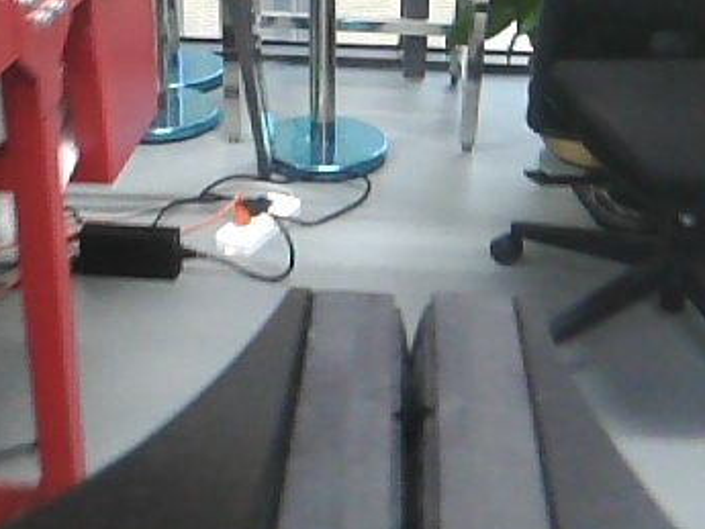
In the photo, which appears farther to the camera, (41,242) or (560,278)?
(560,278)

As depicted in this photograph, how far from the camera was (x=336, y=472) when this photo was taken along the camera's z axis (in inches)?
3.46

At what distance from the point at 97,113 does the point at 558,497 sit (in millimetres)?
1125

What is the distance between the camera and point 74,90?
1126 millimetres

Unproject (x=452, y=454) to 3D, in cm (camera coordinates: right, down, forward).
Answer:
(0.9, 1.6, 8.9)

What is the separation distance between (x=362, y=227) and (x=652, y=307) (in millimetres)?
590

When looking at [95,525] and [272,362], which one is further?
[272,362]

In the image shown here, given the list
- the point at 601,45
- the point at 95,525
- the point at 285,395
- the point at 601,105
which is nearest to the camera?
the point at 95,525

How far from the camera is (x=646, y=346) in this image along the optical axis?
5.572 ft

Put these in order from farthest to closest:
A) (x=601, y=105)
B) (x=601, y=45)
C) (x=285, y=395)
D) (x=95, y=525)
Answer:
(x=601, y=45)
(x=601, y=105)
(x=285, y=395)
(x=95, y=525)

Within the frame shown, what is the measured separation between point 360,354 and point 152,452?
0.083 feet

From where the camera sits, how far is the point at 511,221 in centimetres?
208.8

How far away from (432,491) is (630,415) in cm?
152.3

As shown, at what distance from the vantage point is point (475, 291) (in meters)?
1.847

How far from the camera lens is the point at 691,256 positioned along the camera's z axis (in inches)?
63.43

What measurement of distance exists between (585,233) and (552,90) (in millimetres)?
378

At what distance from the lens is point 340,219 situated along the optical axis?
2.085 meters

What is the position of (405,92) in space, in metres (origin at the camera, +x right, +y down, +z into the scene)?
(0.148, -0.481, 2.777)

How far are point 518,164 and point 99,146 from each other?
1.371m

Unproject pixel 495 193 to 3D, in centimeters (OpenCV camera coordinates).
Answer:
(31.6, -15.9, 221.1)

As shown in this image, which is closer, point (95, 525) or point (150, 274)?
point (95, 525)

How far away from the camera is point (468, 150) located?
2.410 metres

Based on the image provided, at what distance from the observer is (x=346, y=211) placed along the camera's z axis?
2.112 metres
